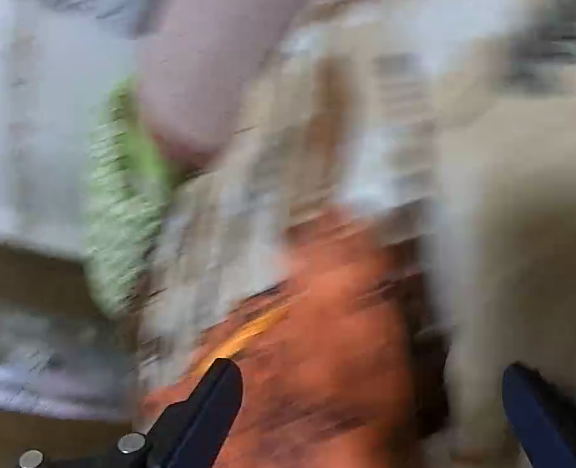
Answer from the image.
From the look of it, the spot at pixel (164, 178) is 742 millimeters from the camera.
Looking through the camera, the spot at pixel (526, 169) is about 127 millimeters away.
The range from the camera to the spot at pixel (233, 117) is 614 millimeters.
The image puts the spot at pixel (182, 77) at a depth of 588 millimeters.
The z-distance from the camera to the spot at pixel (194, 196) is 720 millimeters.
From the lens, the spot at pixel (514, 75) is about 141 millimeters away.
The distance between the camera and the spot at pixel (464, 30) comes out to 177 millimeters.
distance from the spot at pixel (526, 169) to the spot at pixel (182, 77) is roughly 580 millimeters
